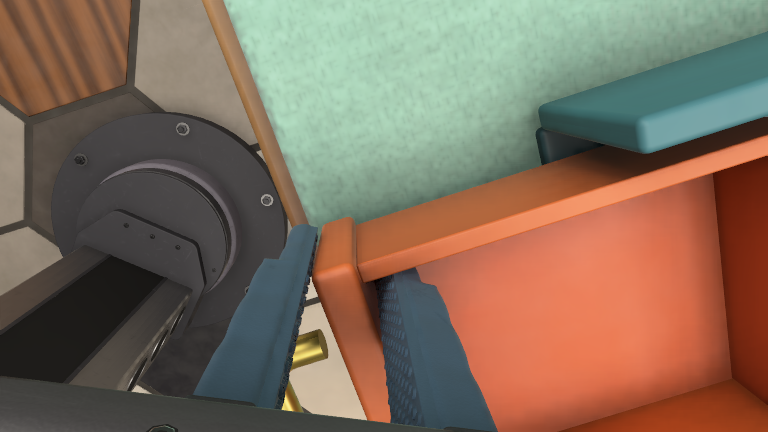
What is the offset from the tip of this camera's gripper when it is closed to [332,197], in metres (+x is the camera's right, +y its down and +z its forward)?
(-0.009, -0.028, 0.014)

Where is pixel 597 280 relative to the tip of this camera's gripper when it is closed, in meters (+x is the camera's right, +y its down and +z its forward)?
(0.120, 0.013, 0.013)

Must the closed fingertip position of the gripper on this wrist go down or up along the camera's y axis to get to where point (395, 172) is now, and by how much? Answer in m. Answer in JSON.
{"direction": "up", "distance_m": 0.040}

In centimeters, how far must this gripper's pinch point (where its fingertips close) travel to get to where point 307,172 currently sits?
4.5

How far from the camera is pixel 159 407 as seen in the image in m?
0.069

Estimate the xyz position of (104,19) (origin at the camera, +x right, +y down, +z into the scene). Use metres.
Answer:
(-0.542, -0.381, 0.875)

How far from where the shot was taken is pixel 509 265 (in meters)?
0.214

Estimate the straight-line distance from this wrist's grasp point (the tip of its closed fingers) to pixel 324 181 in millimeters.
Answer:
39

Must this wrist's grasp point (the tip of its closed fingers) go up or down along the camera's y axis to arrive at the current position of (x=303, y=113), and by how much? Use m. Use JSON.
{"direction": "up", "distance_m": 0.066}

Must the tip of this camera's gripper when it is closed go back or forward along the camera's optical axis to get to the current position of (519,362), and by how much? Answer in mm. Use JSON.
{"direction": "forward", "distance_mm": 23}

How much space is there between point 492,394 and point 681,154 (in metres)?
0.144

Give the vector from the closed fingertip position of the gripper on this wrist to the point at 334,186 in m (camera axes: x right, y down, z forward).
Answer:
(-0.007, -0.033, 0.012)

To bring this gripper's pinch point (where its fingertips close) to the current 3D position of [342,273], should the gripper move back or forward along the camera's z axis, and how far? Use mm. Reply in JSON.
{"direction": "back", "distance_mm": 50}

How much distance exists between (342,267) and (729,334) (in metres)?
0.210

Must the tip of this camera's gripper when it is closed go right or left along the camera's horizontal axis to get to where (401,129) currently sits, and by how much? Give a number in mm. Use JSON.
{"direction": "right", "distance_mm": 25}

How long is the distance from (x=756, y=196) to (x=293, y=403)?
20.9 cm

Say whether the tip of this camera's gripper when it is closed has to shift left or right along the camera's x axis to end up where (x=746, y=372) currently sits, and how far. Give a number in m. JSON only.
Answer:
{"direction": "right", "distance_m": 0.200}

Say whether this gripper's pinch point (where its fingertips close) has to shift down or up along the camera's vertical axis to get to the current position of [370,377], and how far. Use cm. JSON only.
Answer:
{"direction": "down", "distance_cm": 4.2}

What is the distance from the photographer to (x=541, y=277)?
217 millimetres

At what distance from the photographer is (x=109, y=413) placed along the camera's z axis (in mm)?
66
